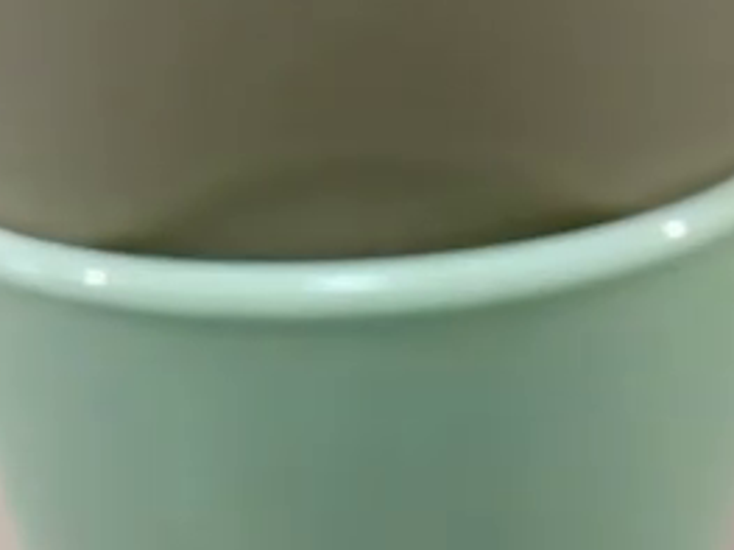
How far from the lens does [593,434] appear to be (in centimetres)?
6.4

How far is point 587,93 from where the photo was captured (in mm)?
55

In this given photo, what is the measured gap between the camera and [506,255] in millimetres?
58

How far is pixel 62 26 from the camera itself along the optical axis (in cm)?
5.4

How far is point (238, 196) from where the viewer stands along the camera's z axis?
57mm

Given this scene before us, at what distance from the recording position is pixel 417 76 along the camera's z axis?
5.4cm

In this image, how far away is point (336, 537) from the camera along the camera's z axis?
6.7 centimetres

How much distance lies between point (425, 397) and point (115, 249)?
2.1 centimetres

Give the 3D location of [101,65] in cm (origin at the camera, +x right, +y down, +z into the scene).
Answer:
(-1.5, -1.2, 5.4)

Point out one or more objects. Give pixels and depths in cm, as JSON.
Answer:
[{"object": "held cup", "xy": [369, 506], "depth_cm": 6.5}]

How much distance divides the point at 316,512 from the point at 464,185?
24 mm

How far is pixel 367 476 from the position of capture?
63 millimetres

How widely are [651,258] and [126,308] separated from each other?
3.2 cm

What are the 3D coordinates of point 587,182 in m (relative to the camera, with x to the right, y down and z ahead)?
(0.013, -0.005, 0.058)
